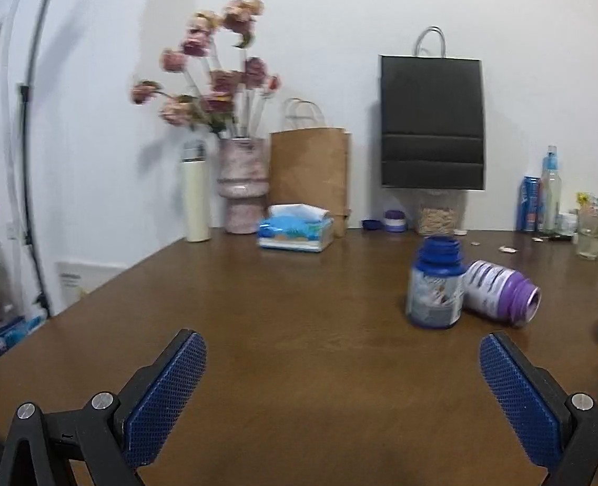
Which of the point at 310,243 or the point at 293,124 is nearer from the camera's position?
the point at 310,243

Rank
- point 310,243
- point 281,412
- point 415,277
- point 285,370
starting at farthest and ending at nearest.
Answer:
point 310,243 → point 415,277 → point 285,370 → point 281,412

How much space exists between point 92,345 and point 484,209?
93.0 cm

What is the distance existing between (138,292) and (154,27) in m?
0.853

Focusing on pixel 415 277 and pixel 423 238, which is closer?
pixel 415 277

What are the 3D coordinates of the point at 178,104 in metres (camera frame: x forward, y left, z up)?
(0.648, 0.278, 0.304)

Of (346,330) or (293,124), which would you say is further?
(293,124)

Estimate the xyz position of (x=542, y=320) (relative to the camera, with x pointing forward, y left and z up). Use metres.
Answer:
(0.316, -0.302, -0.100)

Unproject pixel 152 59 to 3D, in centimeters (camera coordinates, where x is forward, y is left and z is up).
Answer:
(82.1, 47.7, 56.0)

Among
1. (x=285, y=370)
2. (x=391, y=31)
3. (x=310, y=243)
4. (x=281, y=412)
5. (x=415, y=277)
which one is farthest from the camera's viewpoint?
(x=391, y=31)

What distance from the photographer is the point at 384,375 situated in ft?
0.872

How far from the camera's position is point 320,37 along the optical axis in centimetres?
74.6

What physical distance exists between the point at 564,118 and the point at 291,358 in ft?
3.315

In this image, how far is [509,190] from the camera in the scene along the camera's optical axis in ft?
2.545

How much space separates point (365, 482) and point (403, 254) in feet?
1.636

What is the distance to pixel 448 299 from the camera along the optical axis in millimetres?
319

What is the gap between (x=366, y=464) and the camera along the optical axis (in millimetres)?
173

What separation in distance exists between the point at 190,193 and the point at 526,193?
885 millimetres

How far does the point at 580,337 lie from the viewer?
261 mm

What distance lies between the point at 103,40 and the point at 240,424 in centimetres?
122.1

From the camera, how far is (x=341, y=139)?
0.747 metres

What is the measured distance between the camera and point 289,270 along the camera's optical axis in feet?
1.776

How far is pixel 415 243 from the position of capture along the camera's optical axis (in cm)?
68.6
